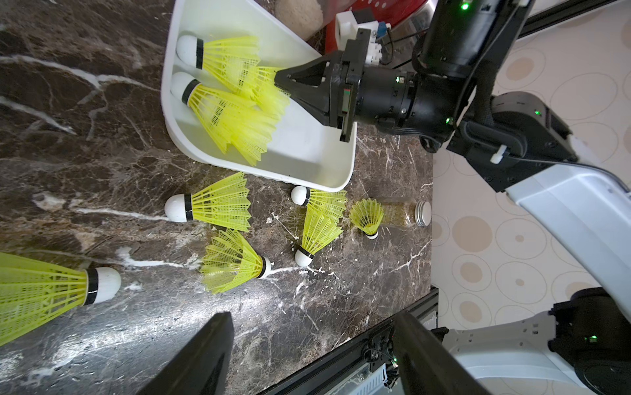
From where the picture was taken, pixel (288, 334) is about 332 mm away.
Measured from the camera, pixel (559, 39) is 577 mm away.
From pixel (427, 350) to pixel (465, 235) it is 781 mm.
